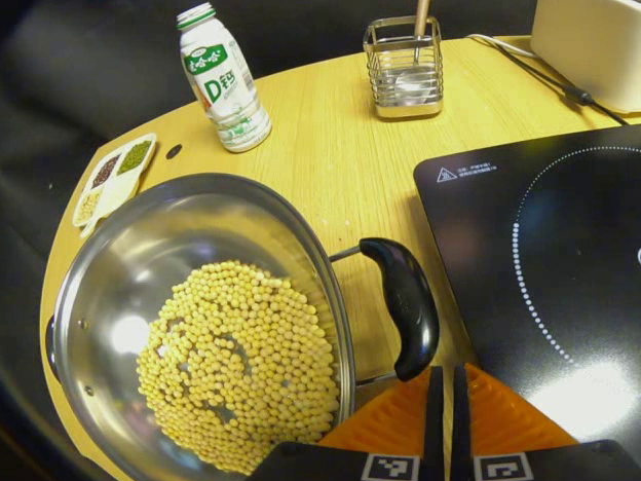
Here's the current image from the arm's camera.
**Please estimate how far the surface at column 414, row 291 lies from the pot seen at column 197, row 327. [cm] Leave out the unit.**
18.0

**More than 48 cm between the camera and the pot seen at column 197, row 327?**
no

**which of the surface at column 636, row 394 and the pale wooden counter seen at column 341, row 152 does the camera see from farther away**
pale wooden counter seen at column 341, row 152

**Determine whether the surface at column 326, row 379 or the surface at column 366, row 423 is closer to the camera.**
surface at column 366, row 423

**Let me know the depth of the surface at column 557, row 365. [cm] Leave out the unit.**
11.0

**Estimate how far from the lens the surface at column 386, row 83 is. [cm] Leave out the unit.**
30.2

